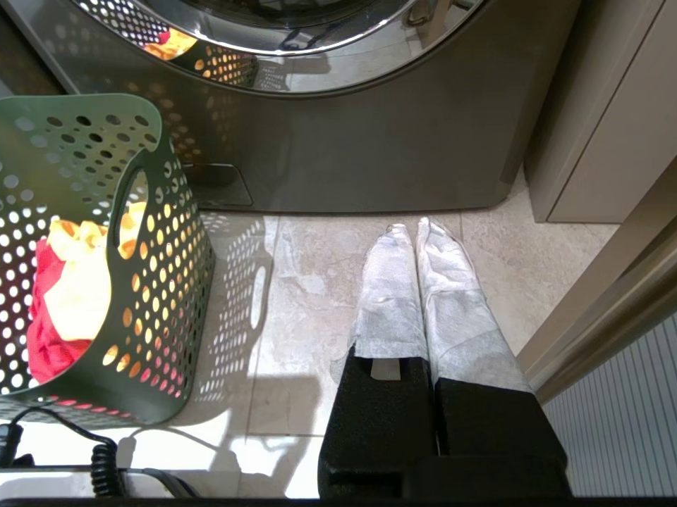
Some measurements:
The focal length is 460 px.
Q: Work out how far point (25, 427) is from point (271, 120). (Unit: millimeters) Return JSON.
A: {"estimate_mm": 582}
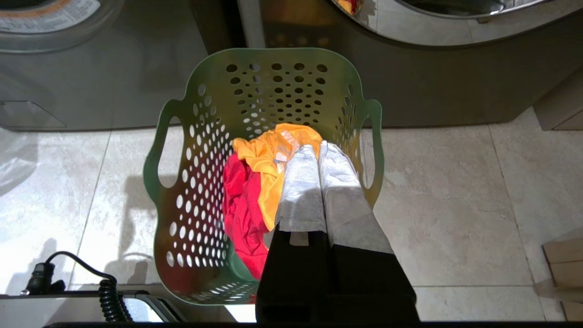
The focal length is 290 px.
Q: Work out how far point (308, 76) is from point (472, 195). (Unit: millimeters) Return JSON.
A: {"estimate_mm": 495}
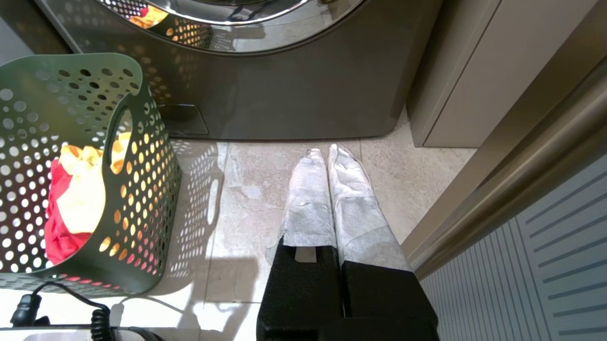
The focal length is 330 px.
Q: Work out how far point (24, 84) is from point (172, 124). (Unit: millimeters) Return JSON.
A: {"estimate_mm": 282}
